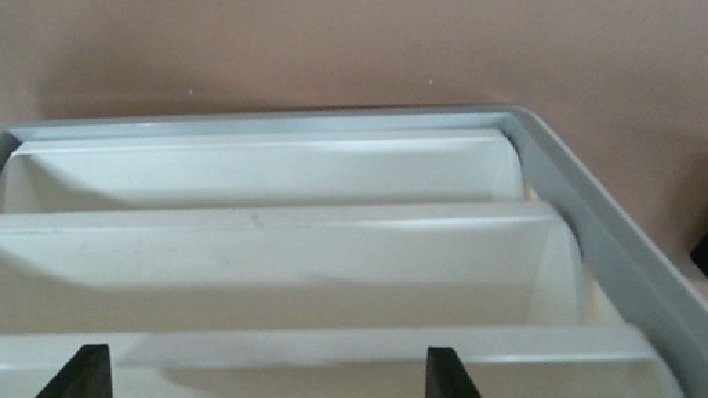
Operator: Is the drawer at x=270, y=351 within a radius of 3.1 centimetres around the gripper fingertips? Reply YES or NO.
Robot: YES.
